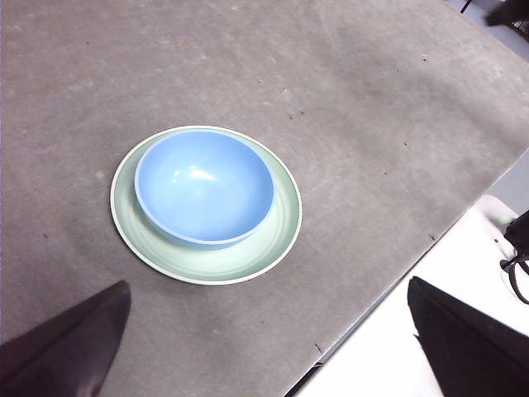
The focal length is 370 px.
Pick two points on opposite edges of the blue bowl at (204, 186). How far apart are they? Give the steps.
Physical span ~ 13.6 cm
Edges: (143, 155), (264, 218)
Span in the image = sqrt((264 - 143)**2 + (218 - 155)**2) = 136 px
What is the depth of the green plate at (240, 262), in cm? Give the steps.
Physical span ~ 20.3 cm
Edges: (111, 205), (301, 205)
Span in the image = 301 - 111 = 190 px
Distance = focal length * physical span / span in the image = 370 * 20.3 / 190 = 39.5 cm
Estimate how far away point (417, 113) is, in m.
0.623
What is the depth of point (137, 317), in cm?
33.8
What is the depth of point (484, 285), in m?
0.472
